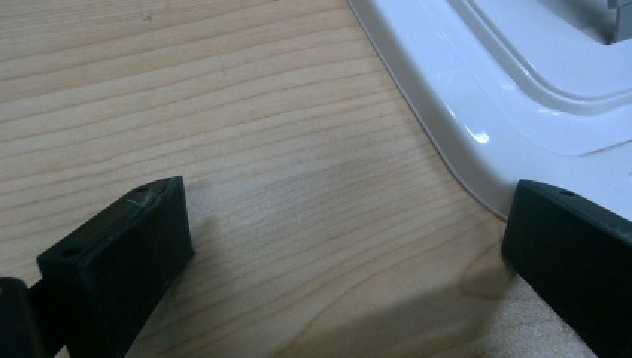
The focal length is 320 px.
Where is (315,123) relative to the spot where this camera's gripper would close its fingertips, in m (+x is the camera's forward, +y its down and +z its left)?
(0.002, -0.028, 0.010)

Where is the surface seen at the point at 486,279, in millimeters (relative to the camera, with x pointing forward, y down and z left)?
(94, 29, -50)

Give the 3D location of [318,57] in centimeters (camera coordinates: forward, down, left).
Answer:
(12.8, -4.8, -0.1)

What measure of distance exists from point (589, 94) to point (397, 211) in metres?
0.073

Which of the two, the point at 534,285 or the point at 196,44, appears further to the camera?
the point at 196,44

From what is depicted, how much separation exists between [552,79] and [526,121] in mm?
18

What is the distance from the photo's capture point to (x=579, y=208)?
68mm

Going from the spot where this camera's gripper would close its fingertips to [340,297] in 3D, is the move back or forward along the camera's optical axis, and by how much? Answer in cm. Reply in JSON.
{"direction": "back", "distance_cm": 2.1}

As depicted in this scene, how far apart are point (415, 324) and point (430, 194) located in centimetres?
4.0

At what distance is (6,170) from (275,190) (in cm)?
9.1

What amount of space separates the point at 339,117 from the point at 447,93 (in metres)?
0.037

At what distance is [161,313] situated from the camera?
0.297 feet

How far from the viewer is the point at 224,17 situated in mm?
137

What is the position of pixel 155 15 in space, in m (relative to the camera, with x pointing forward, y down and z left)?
(0.137, -0.070, 0.069)

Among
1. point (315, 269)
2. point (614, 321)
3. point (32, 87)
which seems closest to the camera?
point (614, 321)

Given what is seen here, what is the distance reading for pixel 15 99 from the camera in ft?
0.393

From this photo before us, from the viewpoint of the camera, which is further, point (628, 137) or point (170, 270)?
point (628, 137)

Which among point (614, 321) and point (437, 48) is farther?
point (437, 48)

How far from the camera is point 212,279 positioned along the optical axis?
0.094m

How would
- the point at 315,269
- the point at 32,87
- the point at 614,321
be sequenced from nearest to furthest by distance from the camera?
the point at 614,321 < the point at 315,269 < the point at 32,87

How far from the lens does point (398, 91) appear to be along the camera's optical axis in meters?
0.121

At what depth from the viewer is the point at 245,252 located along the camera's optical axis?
9.7 centimetres

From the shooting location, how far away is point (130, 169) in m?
0.109

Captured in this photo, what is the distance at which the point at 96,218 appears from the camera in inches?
2.54

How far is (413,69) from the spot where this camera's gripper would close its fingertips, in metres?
0.053

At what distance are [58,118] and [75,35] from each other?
0.135 ft

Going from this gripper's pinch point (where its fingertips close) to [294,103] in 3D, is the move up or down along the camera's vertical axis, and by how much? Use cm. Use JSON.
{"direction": "up", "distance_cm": 3.5}
